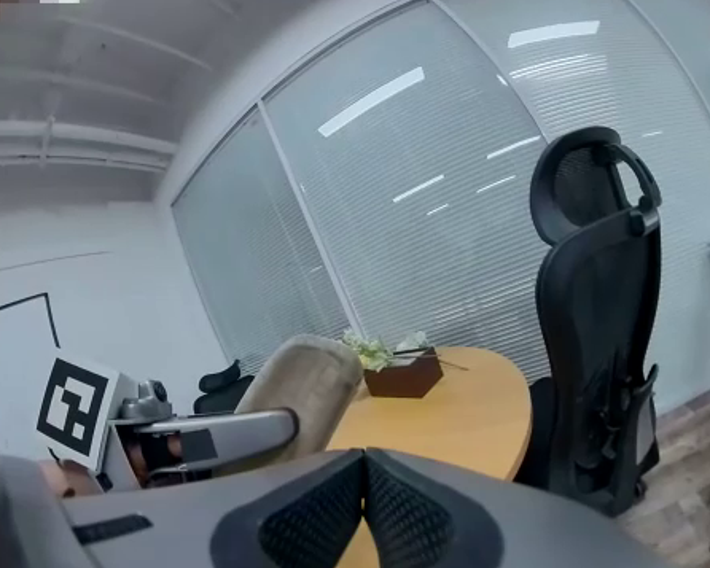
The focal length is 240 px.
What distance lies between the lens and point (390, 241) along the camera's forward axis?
1.043 metres

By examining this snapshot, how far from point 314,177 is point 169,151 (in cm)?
141.2

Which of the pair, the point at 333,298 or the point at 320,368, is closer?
the point at 320,368

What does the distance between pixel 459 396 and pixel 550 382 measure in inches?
23.14

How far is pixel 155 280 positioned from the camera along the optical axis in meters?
1.466

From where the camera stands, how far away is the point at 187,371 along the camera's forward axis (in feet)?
4.546

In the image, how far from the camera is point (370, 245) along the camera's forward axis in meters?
1.082

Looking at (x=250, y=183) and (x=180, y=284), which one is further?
(x=180, y=284)

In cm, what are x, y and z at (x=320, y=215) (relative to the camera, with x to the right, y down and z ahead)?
(-16.5, -33.3, 116.7)

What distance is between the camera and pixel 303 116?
115.9 cm

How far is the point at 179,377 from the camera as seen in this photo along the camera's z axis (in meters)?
1.334

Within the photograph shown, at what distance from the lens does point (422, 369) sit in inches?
22.58

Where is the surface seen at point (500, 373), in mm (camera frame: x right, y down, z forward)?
(354, 205, 497)

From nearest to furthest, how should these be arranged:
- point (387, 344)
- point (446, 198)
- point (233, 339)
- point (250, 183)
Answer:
1. point (446, 198)
2. point (387, 344)
3. point (250, 183)
4. point (233, 339)

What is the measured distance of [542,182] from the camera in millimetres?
308

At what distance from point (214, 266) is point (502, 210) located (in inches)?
65.38

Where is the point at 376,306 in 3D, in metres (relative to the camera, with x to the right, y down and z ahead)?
(0.098, 0.100, 1.094)

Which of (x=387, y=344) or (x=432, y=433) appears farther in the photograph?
(x=387, y=344)

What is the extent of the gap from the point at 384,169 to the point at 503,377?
0.928 metres

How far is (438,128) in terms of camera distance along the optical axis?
3.009ft

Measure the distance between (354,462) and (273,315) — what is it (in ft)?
4.465

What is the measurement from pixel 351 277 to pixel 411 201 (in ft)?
1.411

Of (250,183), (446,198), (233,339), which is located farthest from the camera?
(233,339)
